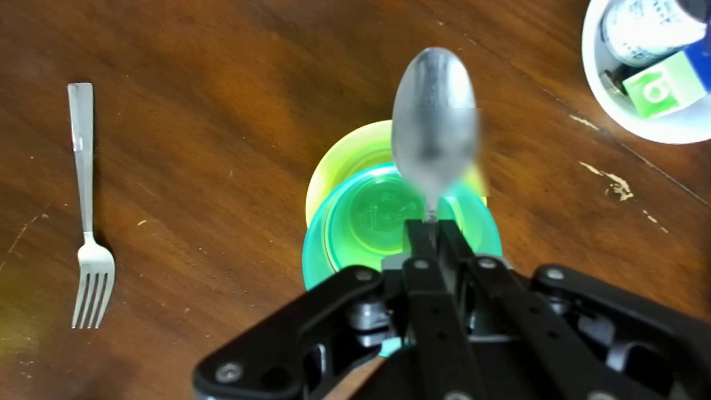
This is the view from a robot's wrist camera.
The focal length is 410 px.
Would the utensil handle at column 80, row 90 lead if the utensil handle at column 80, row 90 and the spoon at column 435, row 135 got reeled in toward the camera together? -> No.
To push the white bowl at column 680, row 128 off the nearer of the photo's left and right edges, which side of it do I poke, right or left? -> Left.
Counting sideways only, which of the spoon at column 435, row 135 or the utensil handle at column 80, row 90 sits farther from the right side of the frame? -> The utensil handle.
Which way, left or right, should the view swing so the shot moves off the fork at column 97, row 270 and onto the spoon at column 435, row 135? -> Right.
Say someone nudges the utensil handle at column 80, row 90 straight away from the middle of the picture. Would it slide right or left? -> Left.
